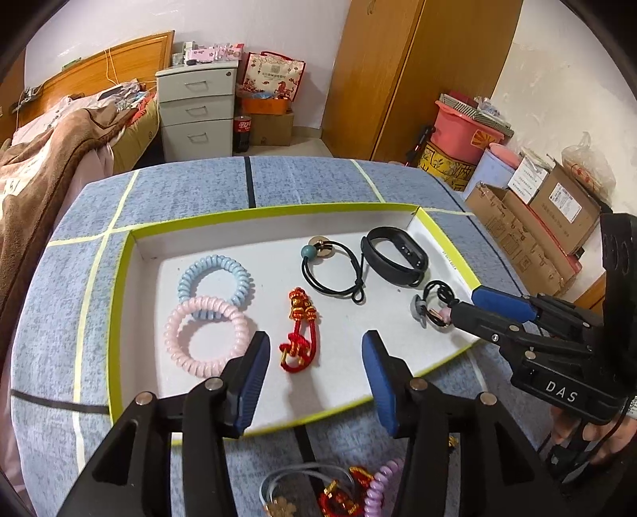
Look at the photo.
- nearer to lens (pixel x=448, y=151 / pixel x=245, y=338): pixel x=245, y=338
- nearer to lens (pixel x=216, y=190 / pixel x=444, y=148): pixel x=216, y=190
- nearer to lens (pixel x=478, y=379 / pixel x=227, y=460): pixel x=227, y=460
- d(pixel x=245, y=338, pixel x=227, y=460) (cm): 8
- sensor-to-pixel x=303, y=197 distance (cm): 26
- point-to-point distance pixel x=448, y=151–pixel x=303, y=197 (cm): 93
